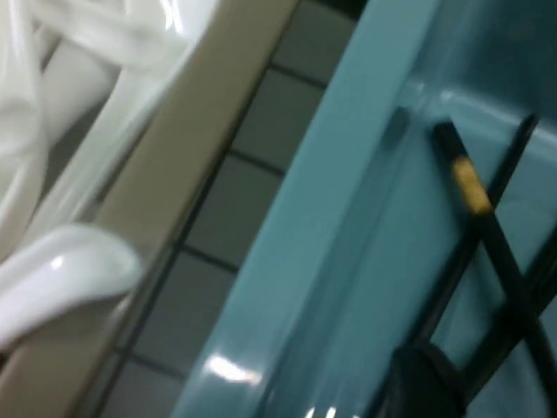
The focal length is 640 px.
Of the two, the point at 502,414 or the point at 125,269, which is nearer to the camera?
the point at 125,269

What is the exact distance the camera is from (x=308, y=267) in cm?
12.8

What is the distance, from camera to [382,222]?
223mm

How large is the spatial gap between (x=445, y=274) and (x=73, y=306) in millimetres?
135

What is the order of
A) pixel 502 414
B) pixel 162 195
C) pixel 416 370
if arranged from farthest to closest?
pixel 502 414 → pixel 162 195 → pixel 416 370

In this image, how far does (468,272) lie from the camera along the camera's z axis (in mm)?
218

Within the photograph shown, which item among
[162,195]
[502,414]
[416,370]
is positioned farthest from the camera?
[502,414]

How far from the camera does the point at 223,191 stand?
8.51 inches

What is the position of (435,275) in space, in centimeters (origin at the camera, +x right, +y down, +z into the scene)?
(5.4, 2.3, 21.8)

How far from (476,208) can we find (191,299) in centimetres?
10.0

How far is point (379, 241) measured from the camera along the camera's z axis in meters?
0.221

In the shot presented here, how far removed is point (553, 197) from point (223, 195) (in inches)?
4.57

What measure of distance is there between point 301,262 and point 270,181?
0.307ft

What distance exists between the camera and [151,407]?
0.188 meters

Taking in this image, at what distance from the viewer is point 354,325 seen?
8.27 inches

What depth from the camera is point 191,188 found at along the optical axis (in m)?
0.141

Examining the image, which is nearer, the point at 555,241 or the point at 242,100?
the point at 242,100

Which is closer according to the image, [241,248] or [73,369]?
[73,369]

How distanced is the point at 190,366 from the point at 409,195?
96 mm

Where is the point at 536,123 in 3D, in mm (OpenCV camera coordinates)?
(92, -30, 232)

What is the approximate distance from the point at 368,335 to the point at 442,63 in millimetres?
99

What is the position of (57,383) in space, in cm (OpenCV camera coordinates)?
(-4.2, 3.3, 12.1)

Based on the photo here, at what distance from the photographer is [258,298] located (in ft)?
0.413
